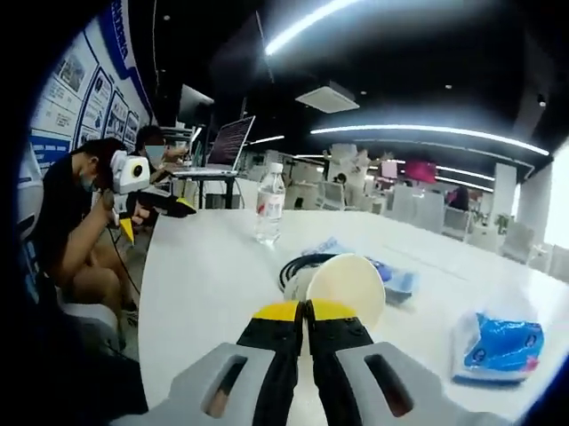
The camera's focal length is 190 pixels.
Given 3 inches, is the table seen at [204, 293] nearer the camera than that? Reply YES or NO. NO
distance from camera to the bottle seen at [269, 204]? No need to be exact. approximately 15 inches
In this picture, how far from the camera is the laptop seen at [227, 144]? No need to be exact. approximately 30 inches
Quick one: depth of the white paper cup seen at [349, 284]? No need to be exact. approximately 5 inches
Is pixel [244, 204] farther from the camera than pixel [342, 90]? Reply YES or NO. NO
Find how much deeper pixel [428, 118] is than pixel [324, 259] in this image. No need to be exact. approximately 100 inches
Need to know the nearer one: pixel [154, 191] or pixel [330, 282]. pixel [330, 282]
